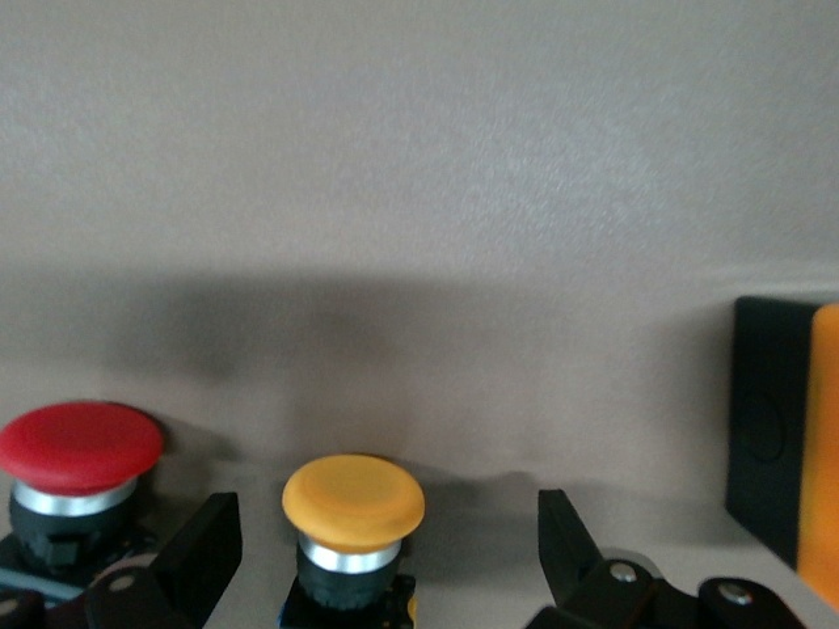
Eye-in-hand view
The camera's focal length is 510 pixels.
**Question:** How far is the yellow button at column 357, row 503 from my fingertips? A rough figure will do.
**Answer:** 0.03 metres

